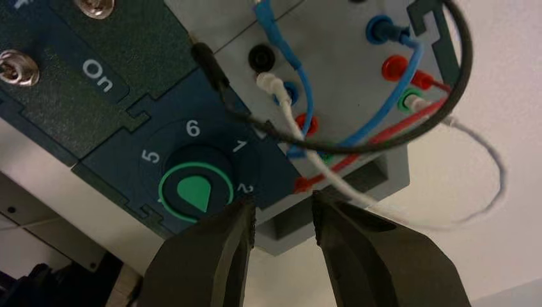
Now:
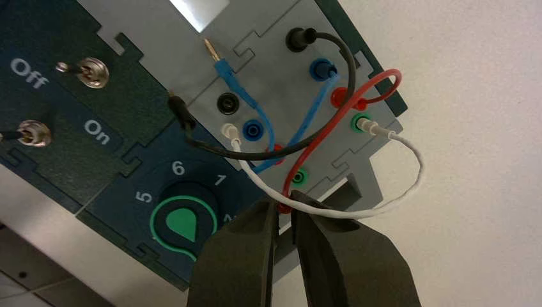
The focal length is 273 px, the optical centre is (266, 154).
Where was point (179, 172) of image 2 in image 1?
[193, 133]
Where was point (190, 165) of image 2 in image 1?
[207, 126]
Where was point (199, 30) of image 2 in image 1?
out of view
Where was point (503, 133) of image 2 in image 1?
[536, 122]
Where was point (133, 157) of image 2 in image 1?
[141, 110]
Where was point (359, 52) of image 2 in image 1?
[430, 13]
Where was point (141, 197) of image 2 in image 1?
[147, 157]
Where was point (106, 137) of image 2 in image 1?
[108, 83]
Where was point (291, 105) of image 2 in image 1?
[335, 70]
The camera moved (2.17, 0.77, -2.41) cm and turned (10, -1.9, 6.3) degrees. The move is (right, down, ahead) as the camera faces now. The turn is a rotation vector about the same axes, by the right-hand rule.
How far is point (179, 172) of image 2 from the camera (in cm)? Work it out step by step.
In image 1: (193, 133)
Lens distortion: small
Without the rotation = (193, 133) rotated by (-10, 1.9, -6.3) degrees = (203, 188)
Shift in x = 203 − 179 = 24 px
Pixels from centre = 203 − 266 = -63 px
Depth = (focal length × move right − pixels from centre × move ahead) ÷ shift = (273 × 2.17 − (-63) × (-2.41)) ÷ 24 = (592.41 − 151.83) ÷ 24 = 440.58 ÷ 24 = 18.4 cm
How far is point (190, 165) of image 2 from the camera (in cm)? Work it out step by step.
In image 1: (207, 126)
Lens distortion: small
Without the rotation = (207, 126) rotated by (-10, 1.9, -6.3) degrees = (216, 180)
Shift in x = 216 − 190 = 26 px
Pixels from centre = 216 − 266 = -50 px
Depth = (focal length × move right − pixels from centre × move ahead) ÷ shift = (273 × 2.17 − (-50) × (-2.41)) ÷ 26 = (592.41 − 120.5) ÷ 26 = 471.91 ÷ 26 = 18.2 cm
